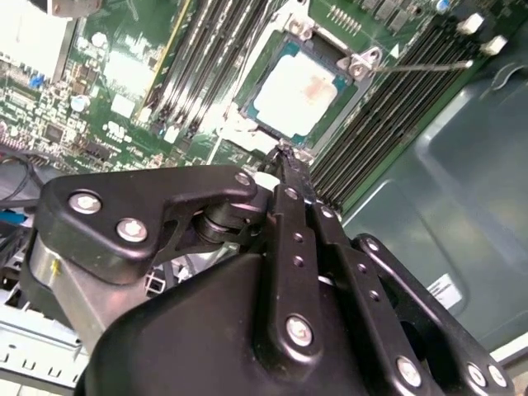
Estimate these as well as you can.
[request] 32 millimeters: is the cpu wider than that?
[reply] Yes.
